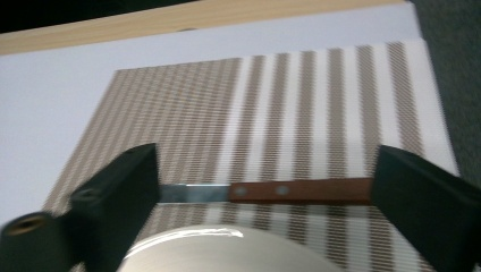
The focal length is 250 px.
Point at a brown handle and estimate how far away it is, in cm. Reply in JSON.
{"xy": [336, 190], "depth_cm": 15.5}
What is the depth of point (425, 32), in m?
1.081
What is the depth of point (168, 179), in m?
0.193
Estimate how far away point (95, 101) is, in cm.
26.6
